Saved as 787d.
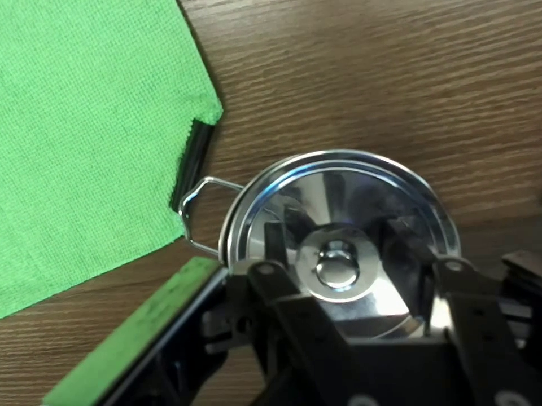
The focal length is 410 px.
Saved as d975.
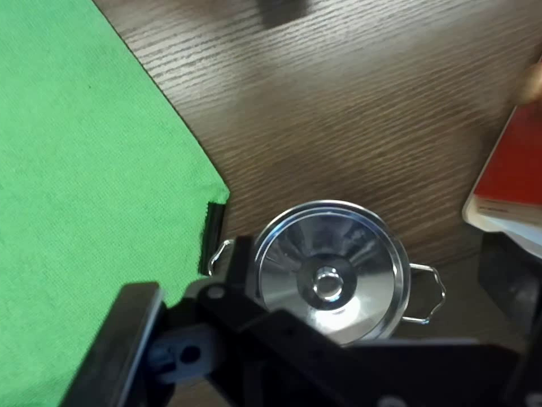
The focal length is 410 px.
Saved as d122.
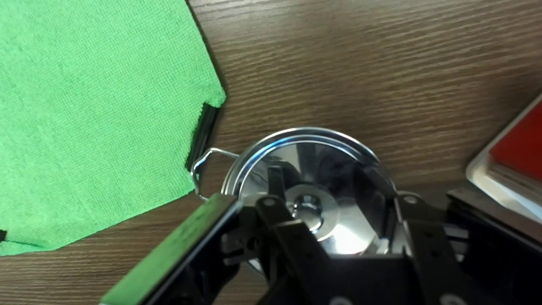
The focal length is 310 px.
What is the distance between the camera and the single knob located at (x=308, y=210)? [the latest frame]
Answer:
approximately 18.8 centimeters
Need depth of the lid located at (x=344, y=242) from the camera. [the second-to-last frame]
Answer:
approximately 25.6 centimeters
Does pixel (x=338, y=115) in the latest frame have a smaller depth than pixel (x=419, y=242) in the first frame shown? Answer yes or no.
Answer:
no
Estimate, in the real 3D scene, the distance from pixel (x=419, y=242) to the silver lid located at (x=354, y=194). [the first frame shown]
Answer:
approximately 3.7 centimeters
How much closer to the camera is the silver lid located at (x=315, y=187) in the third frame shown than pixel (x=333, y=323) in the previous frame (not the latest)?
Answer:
7.6 centimeters
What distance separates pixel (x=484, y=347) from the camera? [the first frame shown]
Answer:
approximately 8.4 centimeters
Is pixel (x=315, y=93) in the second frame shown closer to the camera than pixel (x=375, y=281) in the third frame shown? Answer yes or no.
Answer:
no
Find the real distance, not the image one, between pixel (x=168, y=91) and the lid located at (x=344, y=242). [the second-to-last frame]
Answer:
approximately 15.3 centimeters
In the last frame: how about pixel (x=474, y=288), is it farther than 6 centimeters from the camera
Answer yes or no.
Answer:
yes
